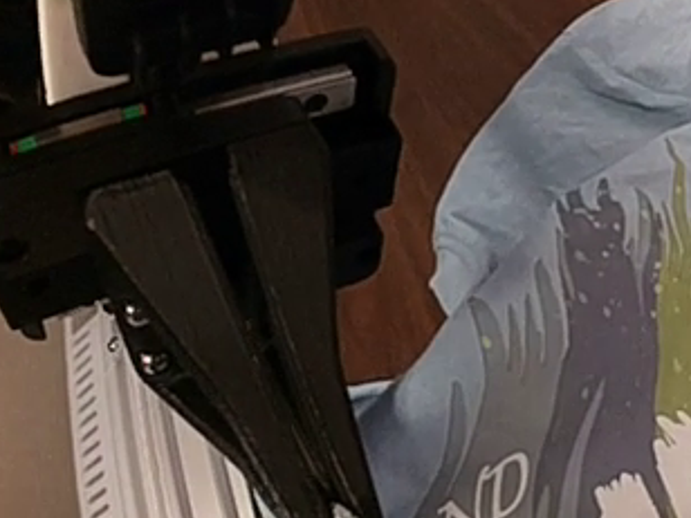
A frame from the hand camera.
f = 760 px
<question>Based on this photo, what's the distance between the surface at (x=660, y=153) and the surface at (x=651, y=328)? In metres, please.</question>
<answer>About 0.084 metres, straight-line.</answer>
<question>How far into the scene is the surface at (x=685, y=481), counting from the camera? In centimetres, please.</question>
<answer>24.4 centimetres.</answer>
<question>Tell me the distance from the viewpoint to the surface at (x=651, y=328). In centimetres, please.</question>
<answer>Approximately 27.8 centimetres.</answer>
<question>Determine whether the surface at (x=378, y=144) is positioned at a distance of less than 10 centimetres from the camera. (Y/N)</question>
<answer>N</answer>
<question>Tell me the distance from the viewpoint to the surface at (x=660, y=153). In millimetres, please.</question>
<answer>Estimated at 312 millimetres.</answer>
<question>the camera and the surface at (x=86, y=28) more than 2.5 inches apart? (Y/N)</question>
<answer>Y</answer>
